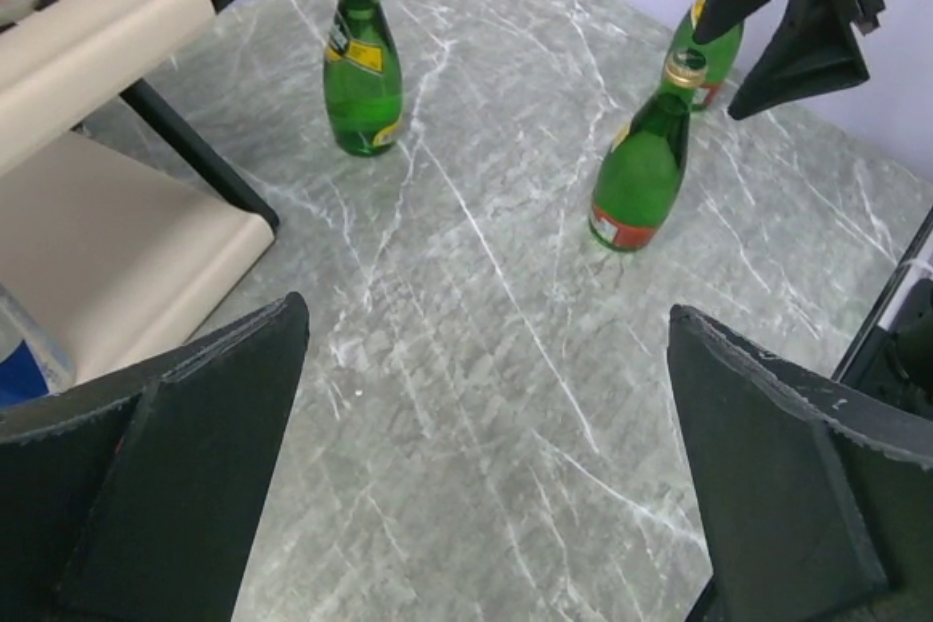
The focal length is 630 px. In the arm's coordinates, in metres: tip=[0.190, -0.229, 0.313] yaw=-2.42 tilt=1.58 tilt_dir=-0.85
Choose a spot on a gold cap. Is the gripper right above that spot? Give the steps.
Gold cap: at (685, 64)
Where the gripper would land: (428, 584)
Error right in the picture ≈ 0.138 m
Error up in the picture ≈ 0.284 m
Picture right, in the arm's axes = (cos(yaw), sin(yaw)) = (cos(-2.42), sin(-2.42)) = (-0.751, -0.661)
Picture up, in the arm's axes = (-sin(yaw), cos(yaw)) = (0.661, -0.751)
Move = error right * picture right + error up * picture up = 0.138 * (-0.751, -0.661) + 0.284 * (0.661, -0.751) = (0.084, -0.305) m
New position = tip + move = (0.190, -0.229) + (0.084, -0.305) = (0.274, -0.534) m
Distance to move = sqrt(0.084^2 + (-0.305)^2) = 0.316 m
Lined up (within 0.02 m)? 0.316 >= 0.02, so no
